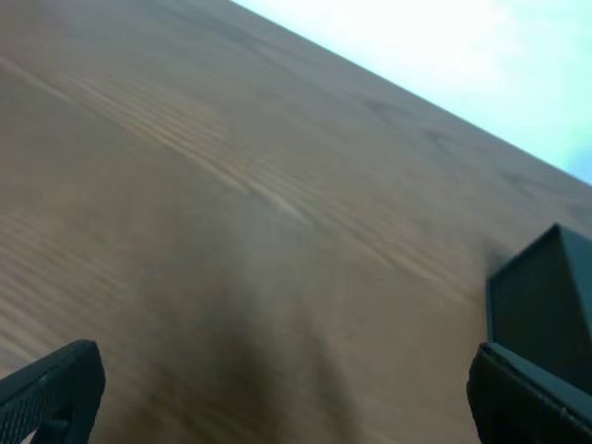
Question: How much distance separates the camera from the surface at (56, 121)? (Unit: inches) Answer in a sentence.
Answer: The surface at (56, 121) lies at roughly 11.9 inches from the camera.

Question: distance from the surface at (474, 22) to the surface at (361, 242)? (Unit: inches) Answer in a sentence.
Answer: Taking depth into account, the surface at (474, 22) and the surface at (361, 242) are 15.4 inches apart.

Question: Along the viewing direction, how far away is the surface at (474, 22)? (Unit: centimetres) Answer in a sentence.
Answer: The camera sees the surface at (474, 22) at a depth of 53.8 centimetres.

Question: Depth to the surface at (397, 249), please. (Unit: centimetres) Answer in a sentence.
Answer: The distance between the lens and the surface at (397, 249) is 34.6 centimetres.

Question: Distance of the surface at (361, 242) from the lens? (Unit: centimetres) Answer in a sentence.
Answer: The distance between the lens and the surface at (361, 242) is 33.5 centimetres.

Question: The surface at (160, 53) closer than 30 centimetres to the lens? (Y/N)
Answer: N

